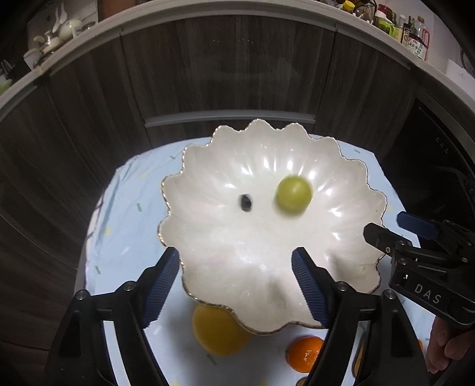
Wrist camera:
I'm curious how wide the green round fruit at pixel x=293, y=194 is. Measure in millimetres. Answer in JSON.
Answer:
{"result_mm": 47}
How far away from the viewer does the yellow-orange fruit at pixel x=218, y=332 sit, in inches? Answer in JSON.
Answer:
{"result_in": 5.0}
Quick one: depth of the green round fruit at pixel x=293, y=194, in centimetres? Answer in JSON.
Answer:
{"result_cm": 21.9}
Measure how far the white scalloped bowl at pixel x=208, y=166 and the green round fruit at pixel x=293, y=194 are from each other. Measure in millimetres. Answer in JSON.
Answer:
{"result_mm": 121}
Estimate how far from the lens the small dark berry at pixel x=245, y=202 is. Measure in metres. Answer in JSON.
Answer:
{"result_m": 0.249}
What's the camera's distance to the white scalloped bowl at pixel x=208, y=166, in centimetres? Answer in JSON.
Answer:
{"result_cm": 25.0}
